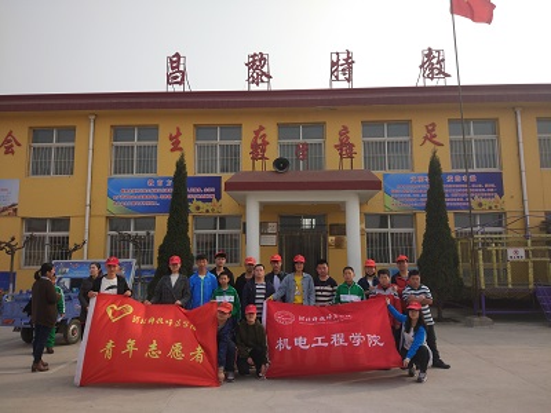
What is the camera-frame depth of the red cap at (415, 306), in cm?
617.9
